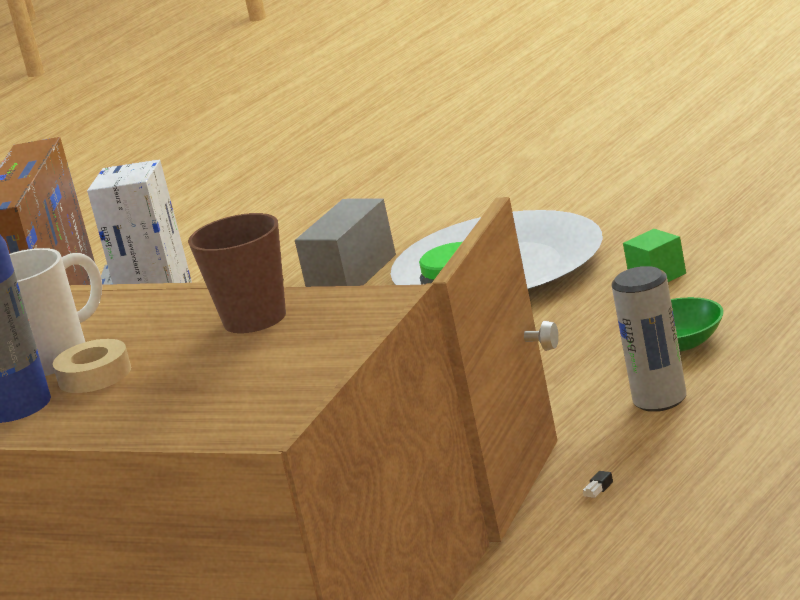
Question: What depth would a depth sensor at the camera report for the spot at 366,578 (centimetres)?
Answer: ~181 centimeters

Question: I want to know how far the spot at 366,578 is from the block located at 346,244. In centimetres, please.
Answer: ~85 centimeters

Question: What depth would a depth sensor at the camera report for the cube located at 656,252 (centimetres)?
Answer: ~246 centimeters

Question: Say how far the cube located at 656,252 is from the spot at 377,277. In centimetres, please.
Answer: ~36 centimeters

Question: The cup located at 242,270 closer than 90 centimeters to the lens?
Answer: no

Question: Roughly how far is the cup located at 242,270 from the spot at 390,247 in the actual scene (centimetres)?
Answer: ~83 centimeters

Question: From the camera's viewpoint, is the spot at 240,303 closer in than the block located at 346,244?
Answer: yes

Question: How much farther off is the spot at 379,251 than the spot at 431,438 (centimetres)?
Answer: ~76 centimeters

